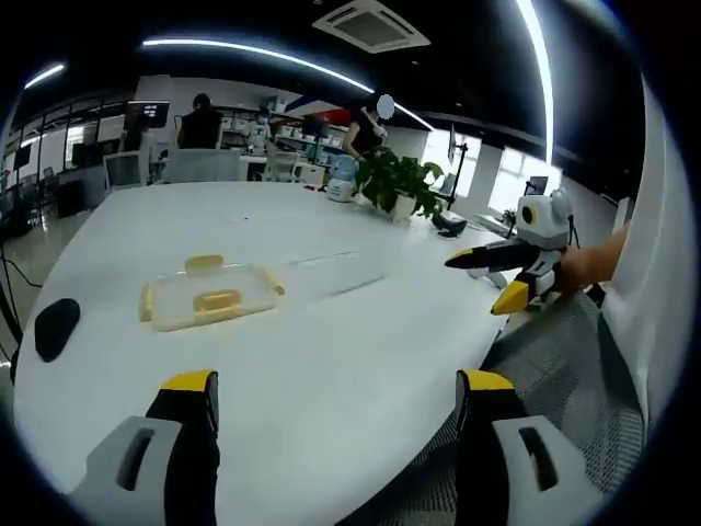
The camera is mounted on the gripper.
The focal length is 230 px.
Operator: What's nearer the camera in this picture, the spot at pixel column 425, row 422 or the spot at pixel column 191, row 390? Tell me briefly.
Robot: The spot at pixel column 191, row 390, I think.
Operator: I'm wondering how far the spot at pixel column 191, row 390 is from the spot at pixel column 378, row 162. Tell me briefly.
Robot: approx 34.4 inches
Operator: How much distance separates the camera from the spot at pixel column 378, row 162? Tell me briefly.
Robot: The spot at pixel column 378, row 162 sits about 31.7 inches away.
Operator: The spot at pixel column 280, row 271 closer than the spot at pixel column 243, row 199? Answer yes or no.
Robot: yes
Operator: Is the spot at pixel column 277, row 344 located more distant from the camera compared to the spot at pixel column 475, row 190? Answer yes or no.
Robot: no
